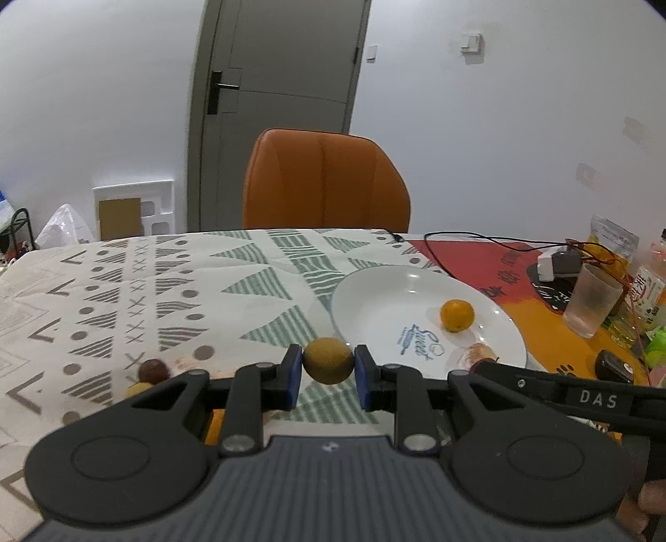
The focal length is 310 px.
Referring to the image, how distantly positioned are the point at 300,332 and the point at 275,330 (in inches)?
0.95

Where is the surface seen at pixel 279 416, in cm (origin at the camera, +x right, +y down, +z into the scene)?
(-3.7, 10.0, 21.2)

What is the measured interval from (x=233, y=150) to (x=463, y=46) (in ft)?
3.908

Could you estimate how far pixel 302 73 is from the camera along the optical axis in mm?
1390

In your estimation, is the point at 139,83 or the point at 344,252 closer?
the point at 344,252

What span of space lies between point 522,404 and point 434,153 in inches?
48.03

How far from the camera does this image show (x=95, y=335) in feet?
0.762

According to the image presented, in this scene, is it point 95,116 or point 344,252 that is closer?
point 344,252

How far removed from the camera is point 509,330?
292 millimetres

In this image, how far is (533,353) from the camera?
0.322 m

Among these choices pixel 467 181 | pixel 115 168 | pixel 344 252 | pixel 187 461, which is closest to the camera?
pixel 187 461

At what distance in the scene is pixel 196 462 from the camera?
0.050 m

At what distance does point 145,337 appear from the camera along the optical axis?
9.72 inches

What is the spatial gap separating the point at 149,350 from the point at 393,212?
0.727 m

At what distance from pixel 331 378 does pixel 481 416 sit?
0.078m

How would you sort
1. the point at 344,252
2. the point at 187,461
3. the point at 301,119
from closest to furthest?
1. the point at 187,461
2. the point at 344,252
3. the point at 301,119

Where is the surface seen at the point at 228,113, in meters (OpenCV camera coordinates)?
(-0.511, -0.838, 1.357)

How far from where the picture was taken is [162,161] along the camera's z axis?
4.377 ft

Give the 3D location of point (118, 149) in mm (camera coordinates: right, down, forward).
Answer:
(-1057, -651, 1194)

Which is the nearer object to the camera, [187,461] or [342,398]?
[187,461]

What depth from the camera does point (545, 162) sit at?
0.681 meters

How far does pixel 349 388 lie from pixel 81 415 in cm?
21.9

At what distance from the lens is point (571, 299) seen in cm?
39.1
